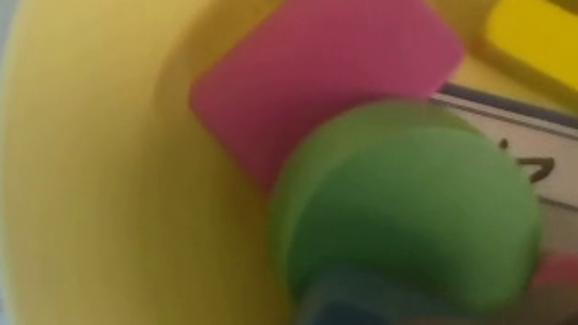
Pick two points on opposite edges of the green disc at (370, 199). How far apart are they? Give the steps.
Real size ≈ 3.4 cm
Endpoints: (271, 192), (540, 212)
Size in the image = √((540 - 271)² + (212 - 192)²) = 270 px
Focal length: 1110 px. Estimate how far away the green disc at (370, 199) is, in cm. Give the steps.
Distance from the camera = focal length · real size / size in the image = 1110 · 3.4 / 270 = 14.0 cm
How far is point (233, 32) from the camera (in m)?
0.164
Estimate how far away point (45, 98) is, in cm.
13.8
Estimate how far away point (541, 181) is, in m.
0.159
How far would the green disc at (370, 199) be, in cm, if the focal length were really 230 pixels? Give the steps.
Distance from the camera = focal length · real size / size in the image = 230 · 3.4 / 270 = 2.9 cm
